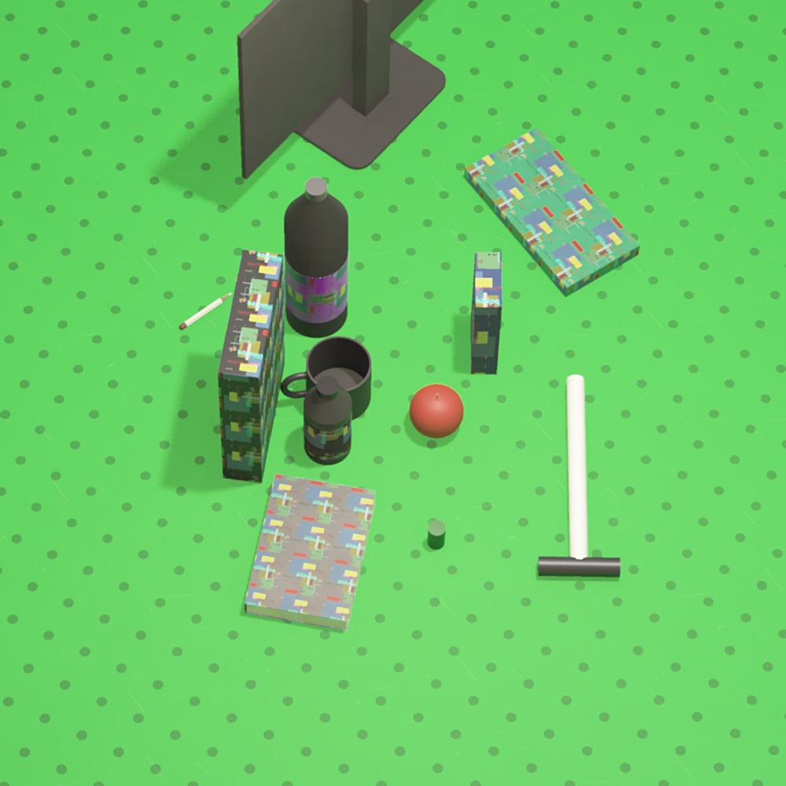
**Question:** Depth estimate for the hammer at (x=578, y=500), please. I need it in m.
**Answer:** Approx. 4.82 metres

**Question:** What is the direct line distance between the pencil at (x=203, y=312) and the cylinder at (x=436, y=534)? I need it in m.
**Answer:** Approx. 0.50 metres

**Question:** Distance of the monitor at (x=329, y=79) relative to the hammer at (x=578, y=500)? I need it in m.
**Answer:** Approx. 0.72 metres

